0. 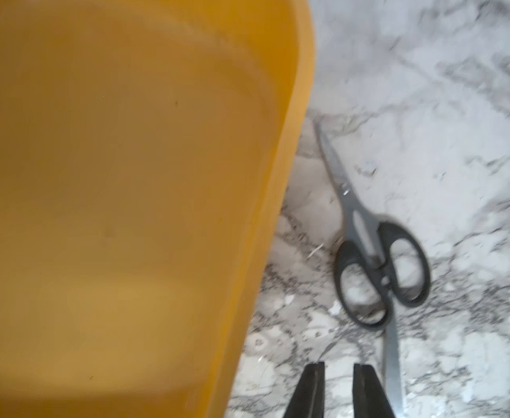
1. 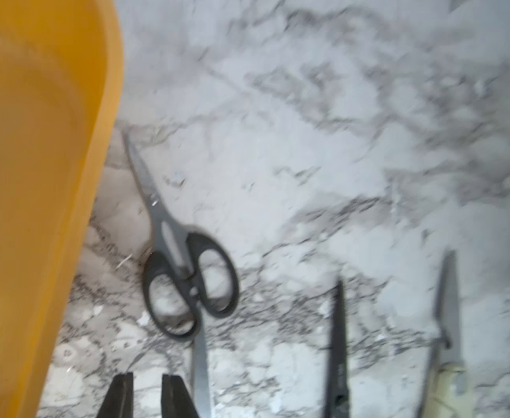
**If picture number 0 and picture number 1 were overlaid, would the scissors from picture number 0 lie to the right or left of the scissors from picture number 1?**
Right

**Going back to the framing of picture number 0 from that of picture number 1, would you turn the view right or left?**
Left

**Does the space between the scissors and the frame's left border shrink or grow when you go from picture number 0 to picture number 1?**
Shrink

